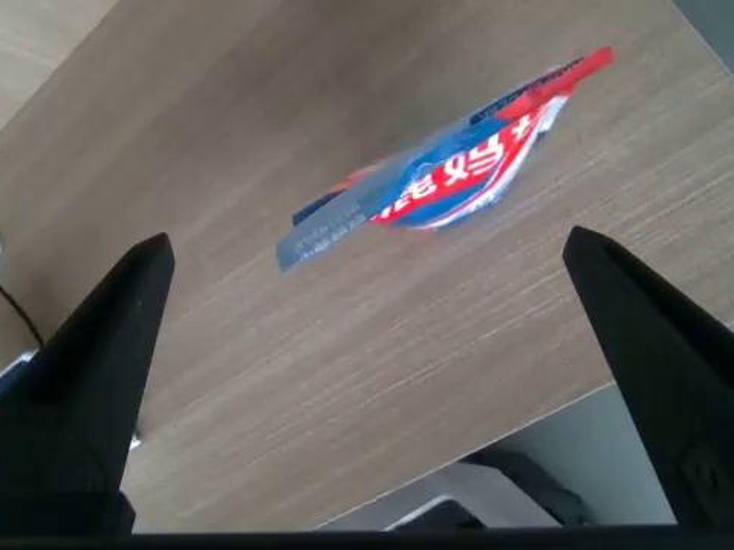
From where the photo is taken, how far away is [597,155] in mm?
334

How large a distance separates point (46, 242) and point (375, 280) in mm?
339

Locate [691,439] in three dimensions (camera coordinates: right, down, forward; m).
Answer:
(0.051, 0.026, 0.083)

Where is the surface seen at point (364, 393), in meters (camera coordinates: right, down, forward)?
(-0.002, 0.087, 0.371)

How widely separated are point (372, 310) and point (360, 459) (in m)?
0.111

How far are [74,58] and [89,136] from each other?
8.1cm

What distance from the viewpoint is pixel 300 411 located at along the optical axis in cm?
38.6

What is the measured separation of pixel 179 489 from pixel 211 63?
36.9cm

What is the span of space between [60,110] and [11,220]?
0.411ft

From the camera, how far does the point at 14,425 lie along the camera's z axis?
6.8 centimetres

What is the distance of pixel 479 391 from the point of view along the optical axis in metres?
0.350

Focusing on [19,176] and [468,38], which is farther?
[19,176]

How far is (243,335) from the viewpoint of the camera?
401mm

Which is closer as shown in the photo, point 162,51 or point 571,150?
point 571,150

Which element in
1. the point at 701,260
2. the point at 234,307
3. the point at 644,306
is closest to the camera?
the point at 644,306

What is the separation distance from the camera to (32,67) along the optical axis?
1.437 ft

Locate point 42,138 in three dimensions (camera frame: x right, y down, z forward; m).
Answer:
(-0.322, -0.136, 0.469)

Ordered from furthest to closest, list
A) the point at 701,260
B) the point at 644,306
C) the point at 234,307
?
the point at 234,307, the point at 701,260, the point at 644,306

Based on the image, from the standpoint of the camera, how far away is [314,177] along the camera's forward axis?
0.387 m

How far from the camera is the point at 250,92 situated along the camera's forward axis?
0.408 m

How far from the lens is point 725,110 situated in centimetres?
31.5

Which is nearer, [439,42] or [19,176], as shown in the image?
[439,42]

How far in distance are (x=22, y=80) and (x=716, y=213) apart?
1.860 ft
